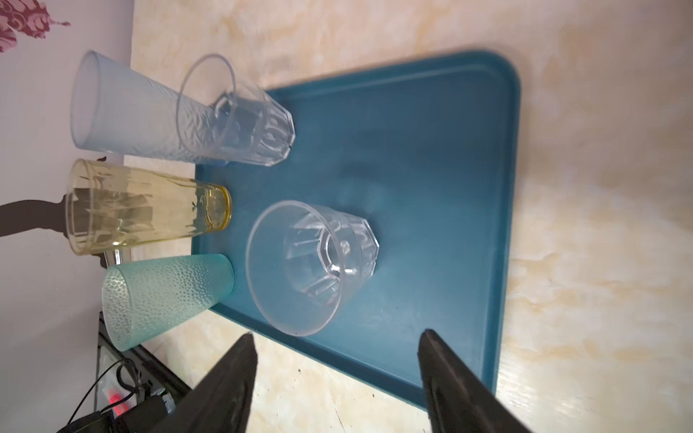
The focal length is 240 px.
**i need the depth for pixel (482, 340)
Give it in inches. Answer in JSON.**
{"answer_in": 7.3}

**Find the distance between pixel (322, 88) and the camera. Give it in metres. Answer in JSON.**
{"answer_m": 0.258}

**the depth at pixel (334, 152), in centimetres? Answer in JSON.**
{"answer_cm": 25.1}

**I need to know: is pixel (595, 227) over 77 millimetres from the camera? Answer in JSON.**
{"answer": true}

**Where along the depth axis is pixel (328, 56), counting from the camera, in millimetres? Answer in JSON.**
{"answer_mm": 262}

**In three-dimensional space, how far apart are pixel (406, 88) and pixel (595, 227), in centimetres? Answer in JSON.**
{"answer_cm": 16.5}

